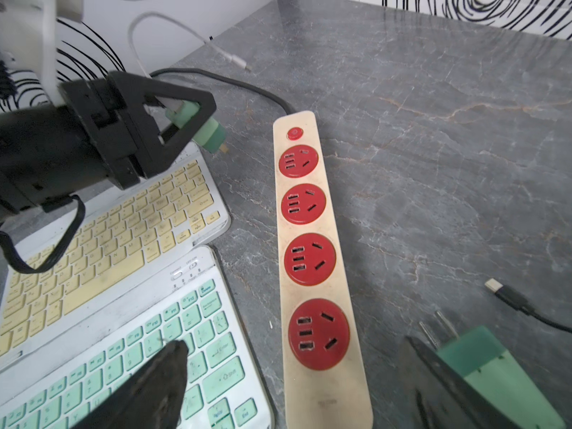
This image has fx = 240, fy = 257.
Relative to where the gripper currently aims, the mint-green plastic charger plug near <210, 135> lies 8.7 centimetres left and 4.5 centimetres up.
